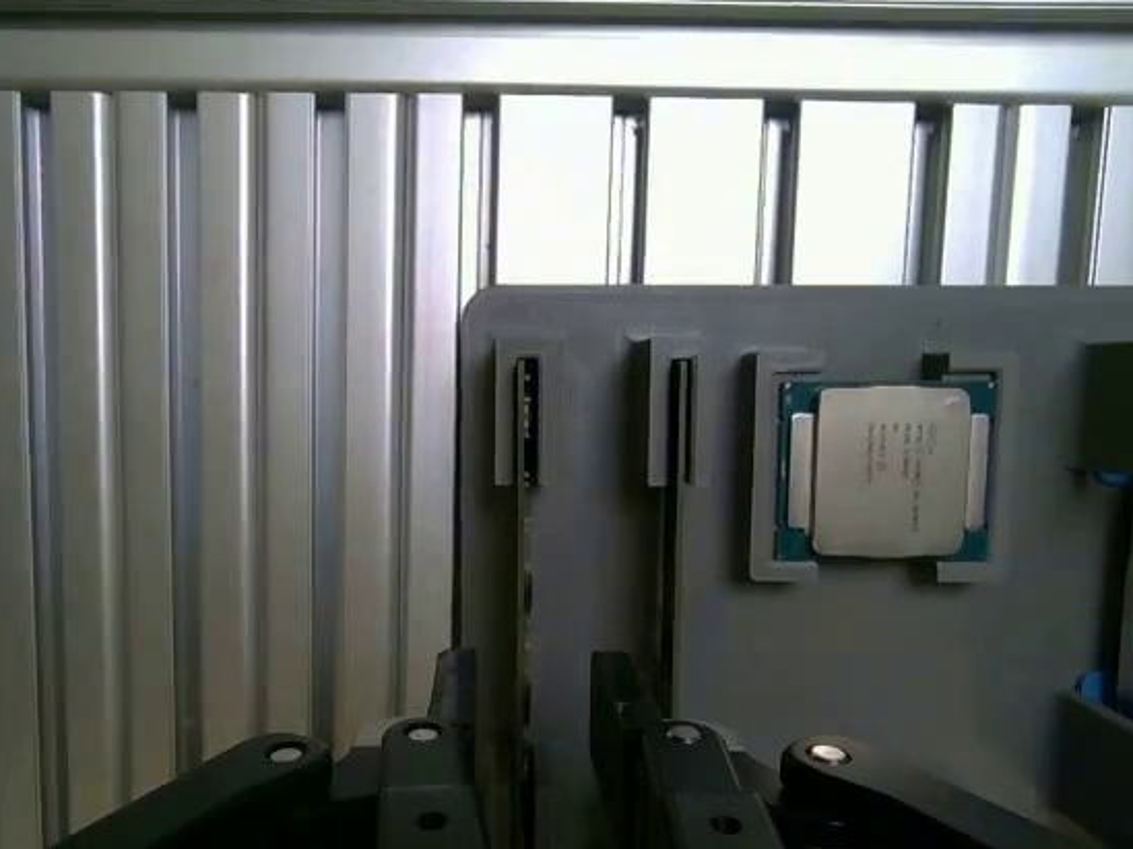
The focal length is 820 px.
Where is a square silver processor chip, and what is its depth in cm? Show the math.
Position in the image: (894, 443)
Opposite edges: (888, 556), (895, 386)
Apparent span = √((895 − 888)² + (556 − 386)²) = 170 px
True span ≈ 4.2 cm
Distance = focal length × true span / apparent span = 820 × 4.2 / 170 = 20.3 cm
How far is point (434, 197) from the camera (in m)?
0.218
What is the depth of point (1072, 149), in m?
0.214
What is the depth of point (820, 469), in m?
0.199
